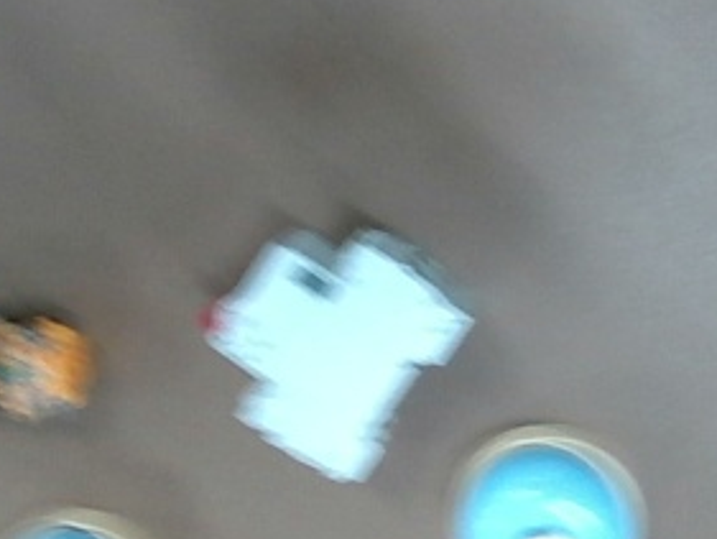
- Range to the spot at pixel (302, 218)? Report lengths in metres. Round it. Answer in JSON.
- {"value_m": 0.37}
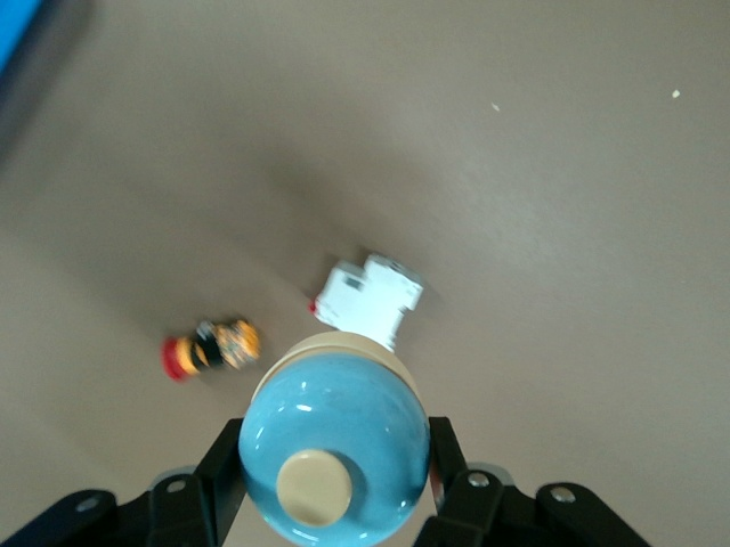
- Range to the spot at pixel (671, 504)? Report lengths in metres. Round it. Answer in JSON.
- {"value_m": 0.39}
